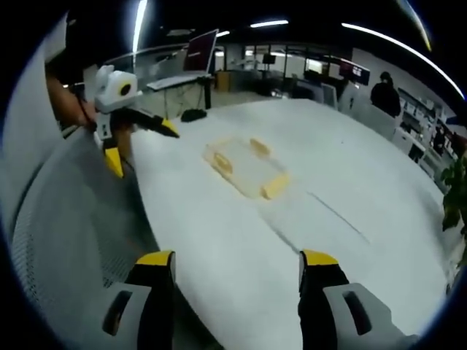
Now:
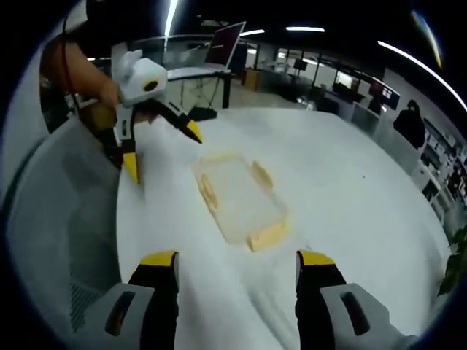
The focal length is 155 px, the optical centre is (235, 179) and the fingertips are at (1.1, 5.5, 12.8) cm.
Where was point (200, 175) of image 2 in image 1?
[211, 154]
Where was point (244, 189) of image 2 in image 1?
[248, 159]
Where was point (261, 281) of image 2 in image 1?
[280, 218]
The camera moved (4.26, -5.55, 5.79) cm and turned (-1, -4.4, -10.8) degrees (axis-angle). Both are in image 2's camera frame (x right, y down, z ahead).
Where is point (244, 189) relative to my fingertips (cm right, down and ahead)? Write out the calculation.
Match in image 1: (248, 159)
Lens distortion: small
With the camera's turn undone = (248, 159) rotated by (1, 4.4, 10.8) degrees = (264, 160)
Shift in y = 160 - 189 = -29 px
Pixels from centre = 160 - 179 = -19 px
Depth = (focal length * move down - pixels from centre * move ahead) / shift = (155 * (-5.55) - (-19) * 5.79) / (-29) = (-860.25 - (-110.01)) / (-29) = -750.24 / (-29) = 25.9 cm
Right of the camera = (x - centre x) * depth / focal length = (244 - 235) * 25.9 / 155 = 1.5 cm
Down from the camera = (y - centre y) * depth / focal length = (189 - 179) * 25.9 / 155 = 1.7 cm
Offset = (right, down, depth) - fingertips = (1.5, 1.7, 25.9) - (1.1, 5.5, 12.8) = (0.4, -3.8, 13.1) cm
If I closed now, would that point be between the fingertips? no
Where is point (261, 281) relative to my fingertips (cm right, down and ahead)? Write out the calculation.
Match in image 1: (280, 218)
Lens distortion: too large to triangulate
Depth ~ 15.8 cm
Right of the camera ~ 3.1 cm
Down from the camera ~ 12.5 cm
Offset = (right, down, depth) - fingertips = (3.1, 12.5, 15.8) - (1.1, 5.5, 12.8) = (2.0, 7.0, 3.0) cm
If I closed now, would that point be between the fingertips? no
